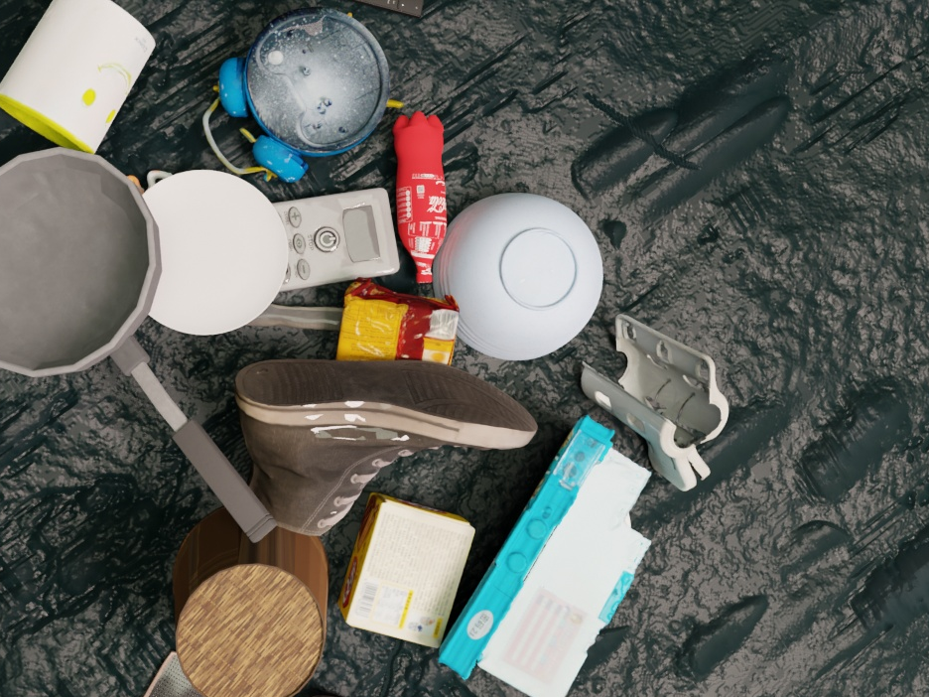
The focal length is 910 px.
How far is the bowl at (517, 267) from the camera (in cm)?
77.2
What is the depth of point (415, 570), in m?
0.735
